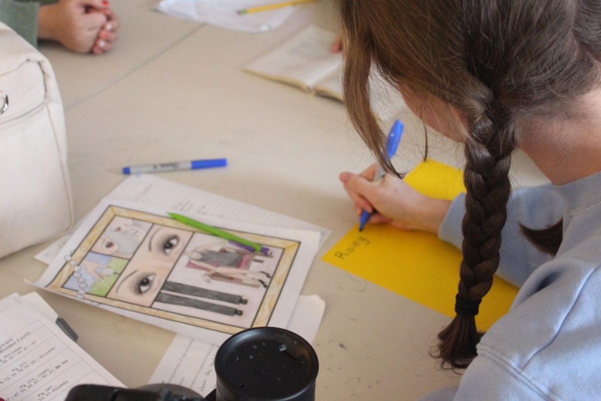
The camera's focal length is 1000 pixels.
Between the open notebook near (321, 71) and the printed worksheet near (189, 205), the more distant from the lens is the open notebook.
The straight-line distance between the printed worksheet near (189, 205) and the open notebook near (321, 71) is 30.4 cm.
Straight-line distance, the green pen near (222, 233) to point (538, 206): 31.6 cm.
Seen from the camera, the yellow paper near (417, 255) lies further off than point (470, 245) by about 13.4 cm.
